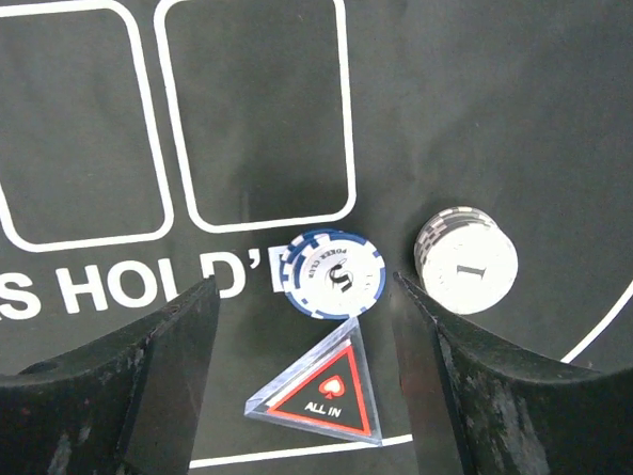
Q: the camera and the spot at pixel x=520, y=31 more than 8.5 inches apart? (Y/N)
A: N
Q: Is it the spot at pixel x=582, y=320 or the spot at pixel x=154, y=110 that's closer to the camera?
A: The spot at pixel x=154, y=110
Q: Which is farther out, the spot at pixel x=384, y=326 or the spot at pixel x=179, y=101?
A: The spot at pixel x=384, y=326
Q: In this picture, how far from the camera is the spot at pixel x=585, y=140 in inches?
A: ~7.0 inches
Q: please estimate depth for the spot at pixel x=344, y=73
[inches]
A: ~6.5 inches
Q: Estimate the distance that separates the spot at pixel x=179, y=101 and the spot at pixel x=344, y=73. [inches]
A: ~2.6 inches
